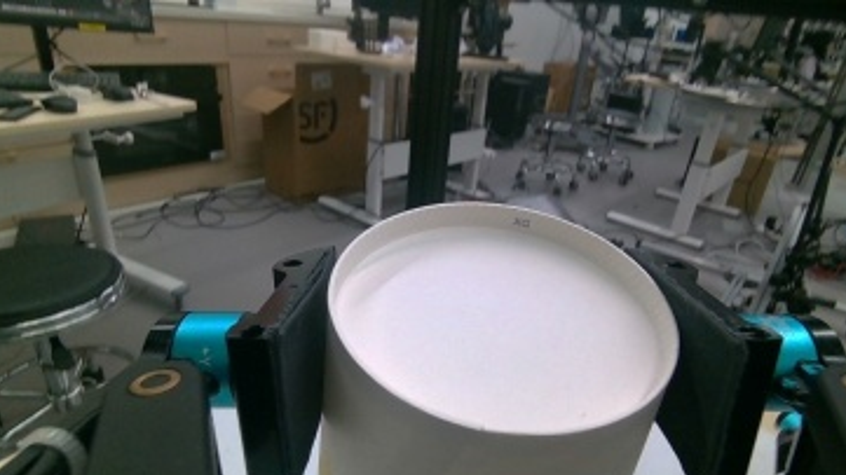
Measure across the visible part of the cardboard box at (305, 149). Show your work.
Actual size ≈ 62.1 cm
Edge pixels: (305, 64), (305, 197)
Size in the image = 197 − 64 = 133 px
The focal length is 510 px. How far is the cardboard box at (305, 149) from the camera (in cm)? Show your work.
Distance = focal length × actual size ÷ size in the image = 510 × 62.1 ÷ 133 = 238.1 cm
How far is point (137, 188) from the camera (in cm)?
236.2
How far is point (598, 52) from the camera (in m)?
4.131
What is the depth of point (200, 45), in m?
2.345
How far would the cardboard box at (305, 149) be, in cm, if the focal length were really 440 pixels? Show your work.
Distance = focal length × actual size ÷ size in the image = 440 × 62.1 ÷ 133 = 205.4 cm
